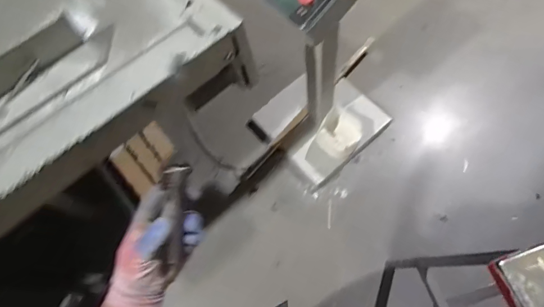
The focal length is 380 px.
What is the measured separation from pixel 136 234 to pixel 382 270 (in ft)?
3.97

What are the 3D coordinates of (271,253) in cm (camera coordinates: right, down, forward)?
(0.1, 40.3, 154.0)

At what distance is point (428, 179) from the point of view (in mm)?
1562

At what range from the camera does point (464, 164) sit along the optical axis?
157.9cm

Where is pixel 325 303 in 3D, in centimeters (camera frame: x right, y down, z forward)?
(20.3, 56.7, 144.6)

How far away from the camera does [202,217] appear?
1572 millimetres

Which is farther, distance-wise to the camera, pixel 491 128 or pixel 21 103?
pixel 491 128

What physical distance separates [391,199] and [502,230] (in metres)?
0.44

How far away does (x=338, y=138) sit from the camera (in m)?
1.61

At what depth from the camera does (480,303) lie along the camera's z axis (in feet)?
4.06

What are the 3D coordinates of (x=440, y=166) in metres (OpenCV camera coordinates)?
(0.717, 0.055, 1.579)

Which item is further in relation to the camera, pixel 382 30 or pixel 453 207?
pixel 382 30

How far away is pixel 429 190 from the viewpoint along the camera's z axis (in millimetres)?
1547

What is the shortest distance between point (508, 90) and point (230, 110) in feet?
4.16

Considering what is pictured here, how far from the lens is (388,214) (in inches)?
60.86

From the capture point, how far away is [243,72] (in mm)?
1008

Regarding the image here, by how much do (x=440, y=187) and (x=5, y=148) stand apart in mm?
1465

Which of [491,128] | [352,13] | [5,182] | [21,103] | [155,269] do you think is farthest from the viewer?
[352,13]

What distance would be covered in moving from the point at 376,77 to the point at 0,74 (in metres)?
1.61

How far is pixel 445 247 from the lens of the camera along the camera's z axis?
4.746 ft

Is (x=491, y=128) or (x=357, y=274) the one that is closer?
(x=357, y=274)

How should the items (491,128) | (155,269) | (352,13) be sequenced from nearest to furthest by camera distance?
1. (155,269)
2. (491,128)
3. (352,13)

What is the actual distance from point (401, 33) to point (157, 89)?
149.7 cm
